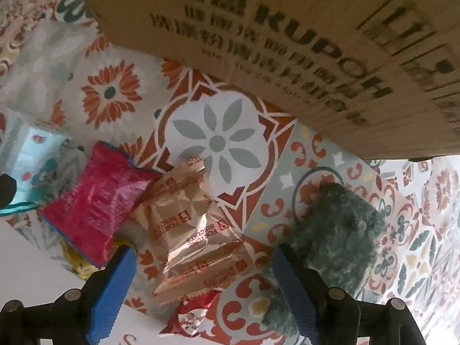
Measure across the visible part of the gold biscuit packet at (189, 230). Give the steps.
Physical size ≈ 5.1 cm
Endpoints: (150, 250), (224, 214)
Apparent size = √((224 − 150)² + (250 − 214)²) = 82 px
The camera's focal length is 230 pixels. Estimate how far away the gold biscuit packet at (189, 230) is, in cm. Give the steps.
Depth = focal length × physical size / apparent size = 230 × 5.1 / 82 = 14.3 cm
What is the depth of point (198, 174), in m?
0.15
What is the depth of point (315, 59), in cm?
8.1
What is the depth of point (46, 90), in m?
0.16
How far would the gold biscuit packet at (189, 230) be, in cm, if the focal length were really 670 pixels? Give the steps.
Depth = focal length × physical size / apparent size = 670 × 5.1 / 82 = 41.7 cm
